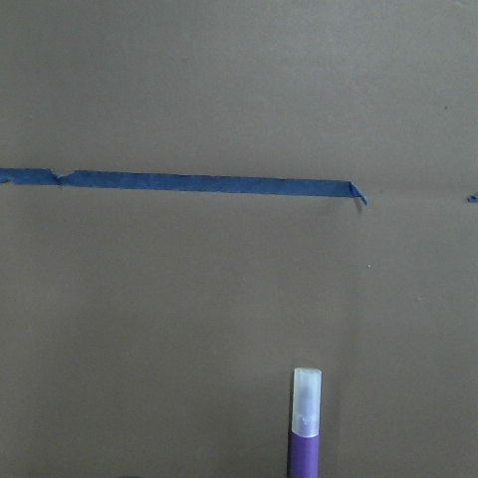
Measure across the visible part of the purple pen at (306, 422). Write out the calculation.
Real size: about 1.6 cm
Edge pixels: (291, 422), (319, 423)
Size in the image = sqrt((319 - 291)^2 + (423 - 422)^2) = 28 px
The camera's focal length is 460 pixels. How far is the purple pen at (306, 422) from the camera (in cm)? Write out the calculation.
Distance = focal length * real size / size in the image = 460 * 1.6 / 28 = 26.3 cm
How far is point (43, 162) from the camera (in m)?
0.279
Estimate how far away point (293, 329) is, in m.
0.274
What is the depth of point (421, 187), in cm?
27.8
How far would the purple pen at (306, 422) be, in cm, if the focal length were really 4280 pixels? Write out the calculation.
Distance = focal length * real size / size in the image = 4280 * 1.6 / 28 = 244.6 cm
